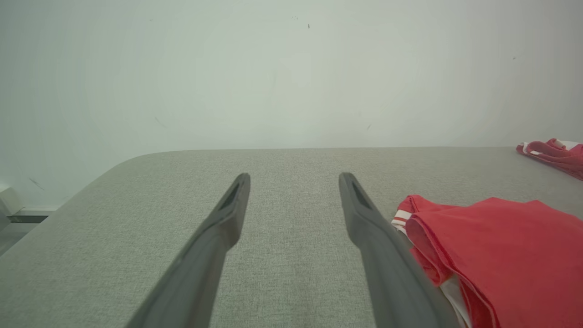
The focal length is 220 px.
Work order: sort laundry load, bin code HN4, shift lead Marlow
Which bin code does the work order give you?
The work order gives bin code HN4.

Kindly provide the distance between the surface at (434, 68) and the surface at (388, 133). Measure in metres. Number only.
0.208

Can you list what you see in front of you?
I see two red pieces of fabric with white parts on a grey surface, a pale wall behind it, and my two gripper fingers.

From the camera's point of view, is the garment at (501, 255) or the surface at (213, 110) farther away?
surface at (213, 110)

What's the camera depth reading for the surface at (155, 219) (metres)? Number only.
0.279

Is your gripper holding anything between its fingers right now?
No, nothing.

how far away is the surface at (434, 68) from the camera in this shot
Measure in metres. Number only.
0.588

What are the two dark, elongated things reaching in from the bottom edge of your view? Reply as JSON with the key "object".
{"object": "gripper fingers"}

